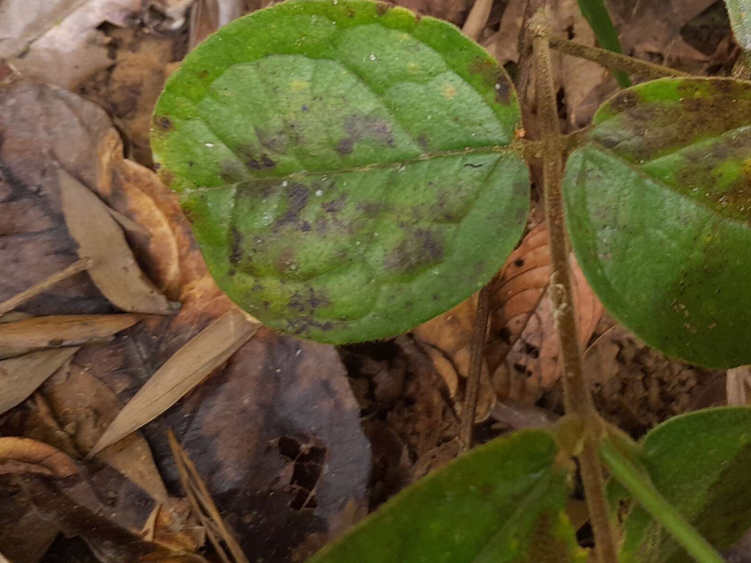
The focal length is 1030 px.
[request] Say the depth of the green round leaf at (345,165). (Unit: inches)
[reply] Around 6.6 inches
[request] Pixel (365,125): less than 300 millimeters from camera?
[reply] Yes
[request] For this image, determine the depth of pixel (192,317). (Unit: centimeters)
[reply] Around 22.6 centimeters
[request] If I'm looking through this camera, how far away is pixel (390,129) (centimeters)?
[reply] Around 16.9 centimeters
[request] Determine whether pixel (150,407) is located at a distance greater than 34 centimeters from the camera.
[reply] No
